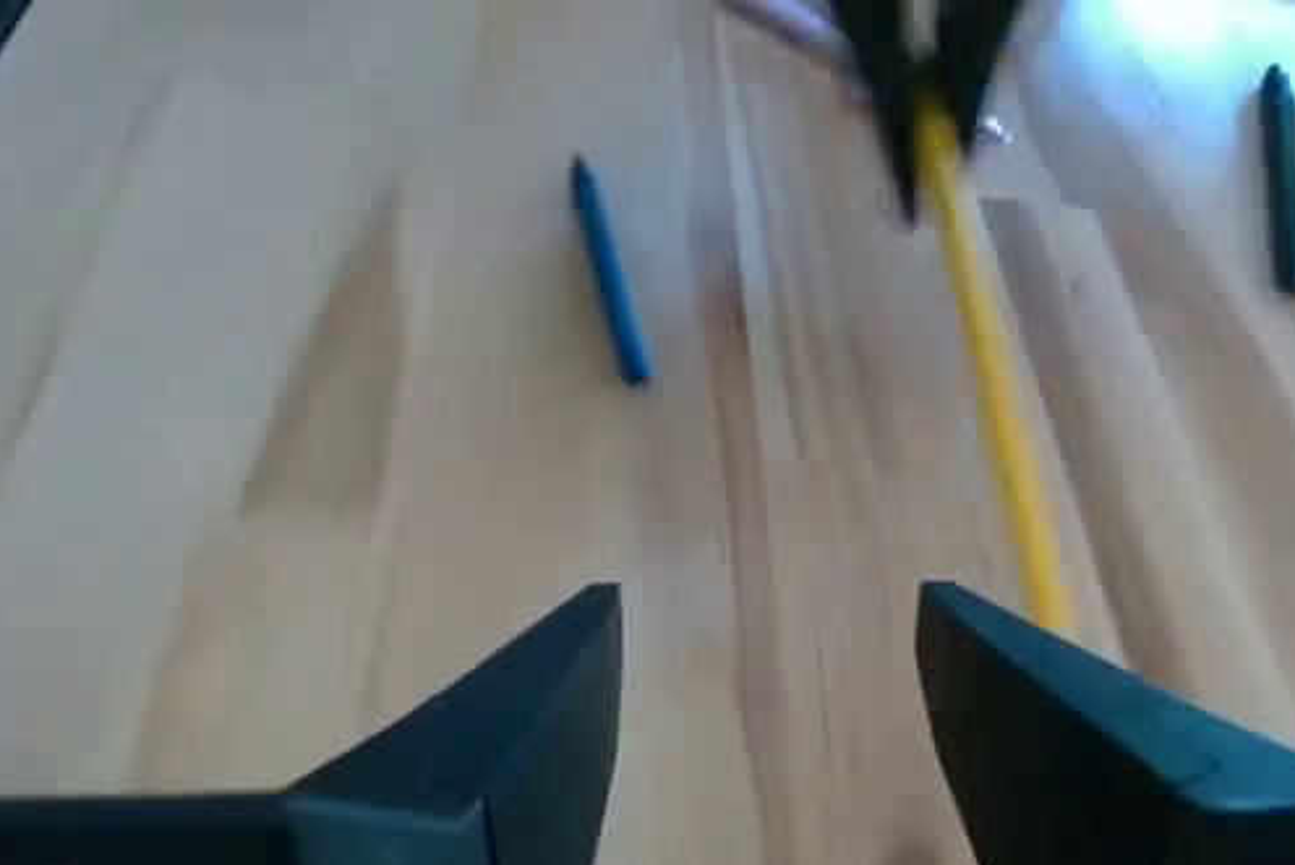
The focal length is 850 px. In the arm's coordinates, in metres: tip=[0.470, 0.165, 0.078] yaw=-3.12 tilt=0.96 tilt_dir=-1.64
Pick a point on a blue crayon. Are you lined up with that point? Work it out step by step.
Blue crayon: at (609, 270)
Where the gripper would land if lowered straight down: (705, 777)
Error right in the image: about -0.028 m
Error up in the image: about 0.134 m
Image right, in the arm's axes = (cos(yaw), sin(yaw)) = (cos(-3.12), sin(-3.12)) = (-1.000, -0.022)
Image up, in the arm's axes = (-sin(yaw), cos(yaw)) = (0.022, -1.000)
Move = error right * image right + error up * image up = -0.028 * (-1.000, -0.022) + 0.134 * (0.022, -1.000) = (0.031, -0.133) m
Target = tip + move = (0.470, 0.165) + (0.031, -0.133) = (0.501, 0.032) m
Distance to move = sqrt(0.031^2 + (-0.133)^2) = 0.137 m
Lined up (within 0.02 m)? 0.137 >= 0.02, so no
